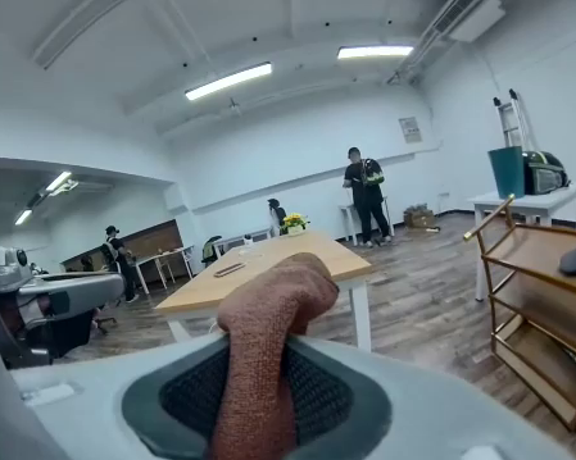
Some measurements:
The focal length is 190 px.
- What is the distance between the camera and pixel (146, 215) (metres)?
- about 3.72 m
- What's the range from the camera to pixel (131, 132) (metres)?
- about 2.33 m
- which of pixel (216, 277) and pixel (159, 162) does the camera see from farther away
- pixel (159, 162)
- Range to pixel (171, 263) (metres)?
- about 3.88 m
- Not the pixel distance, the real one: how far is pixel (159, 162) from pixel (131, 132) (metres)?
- about 0.76 m
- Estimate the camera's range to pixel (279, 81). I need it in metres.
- about 2.99 m
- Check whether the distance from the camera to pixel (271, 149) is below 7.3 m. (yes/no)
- yes
